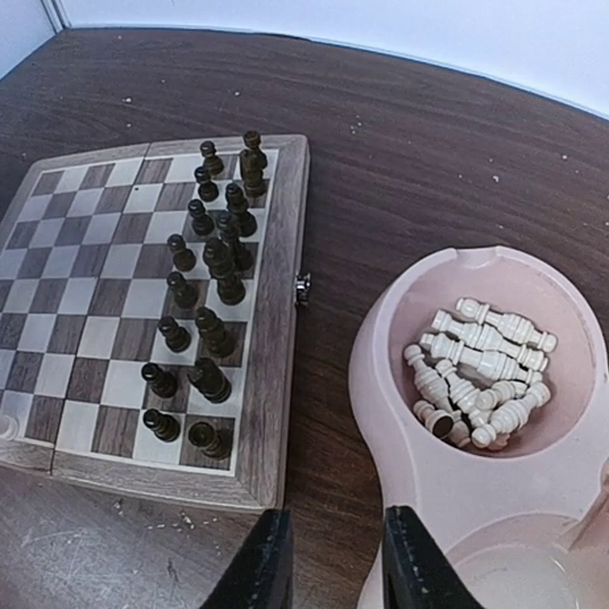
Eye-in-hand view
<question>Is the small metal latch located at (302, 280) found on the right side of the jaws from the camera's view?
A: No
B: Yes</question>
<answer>A</answer>
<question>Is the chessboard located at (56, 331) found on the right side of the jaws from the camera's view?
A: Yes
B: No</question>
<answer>B</answer>
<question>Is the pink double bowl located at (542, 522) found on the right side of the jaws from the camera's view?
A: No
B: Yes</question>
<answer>B</answer>
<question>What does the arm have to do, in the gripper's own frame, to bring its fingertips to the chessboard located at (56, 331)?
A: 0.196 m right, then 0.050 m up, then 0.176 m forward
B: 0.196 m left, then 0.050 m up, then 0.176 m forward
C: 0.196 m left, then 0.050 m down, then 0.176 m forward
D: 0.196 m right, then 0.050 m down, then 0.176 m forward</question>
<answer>C</answer>
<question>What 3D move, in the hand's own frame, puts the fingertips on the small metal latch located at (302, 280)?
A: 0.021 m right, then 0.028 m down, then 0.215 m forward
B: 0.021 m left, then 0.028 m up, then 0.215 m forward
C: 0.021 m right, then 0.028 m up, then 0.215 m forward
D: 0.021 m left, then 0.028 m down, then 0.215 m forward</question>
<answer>D</answer>
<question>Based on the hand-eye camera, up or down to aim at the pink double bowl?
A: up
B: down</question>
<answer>B</answer>
